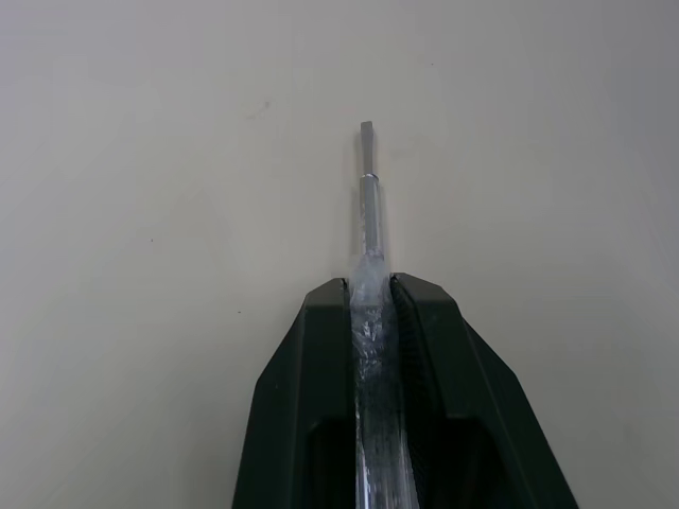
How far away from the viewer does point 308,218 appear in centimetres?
11.2

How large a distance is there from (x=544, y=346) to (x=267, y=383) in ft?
0.205

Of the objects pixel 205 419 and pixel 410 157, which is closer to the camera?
pixel 205 419

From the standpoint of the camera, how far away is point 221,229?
0.370 feet

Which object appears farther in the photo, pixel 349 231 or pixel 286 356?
pixel 349 231

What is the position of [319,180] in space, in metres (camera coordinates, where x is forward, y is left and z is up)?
(0.118, 0.005, 0.021)

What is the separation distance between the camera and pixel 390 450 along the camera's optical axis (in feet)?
0.253

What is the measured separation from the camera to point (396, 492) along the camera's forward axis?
75 millimetres

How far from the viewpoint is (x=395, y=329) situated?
86mm

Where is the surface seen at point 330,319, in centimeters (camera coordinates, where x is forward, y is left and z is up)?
(7.4, 0.1, -1.1)

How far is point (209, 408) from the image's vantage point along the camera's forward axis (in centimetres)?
9.1

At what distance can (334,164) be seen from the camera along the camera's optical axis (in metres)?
0.120

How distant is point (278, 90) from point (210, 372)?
91mm

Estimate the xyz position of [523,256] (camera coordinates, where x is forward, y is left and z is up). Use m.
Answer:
(0.102, -0.046, 0.000)

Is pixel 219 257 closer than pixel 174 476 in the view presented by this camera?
No

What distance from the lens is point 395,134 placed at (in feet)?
0.404

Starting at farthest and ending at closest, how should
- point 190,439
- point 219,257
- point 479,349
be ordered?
point 219,257 > point 190,439 > point 479,349

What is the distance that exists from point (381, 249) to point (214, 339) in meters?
0.045

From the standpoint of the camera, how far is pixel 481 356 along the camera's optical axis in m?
0.066

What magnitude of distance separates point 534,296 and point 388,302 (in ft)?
0.118

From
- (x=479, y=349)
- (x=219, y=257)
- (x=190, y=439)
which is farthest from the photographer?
(x=219, y=257)
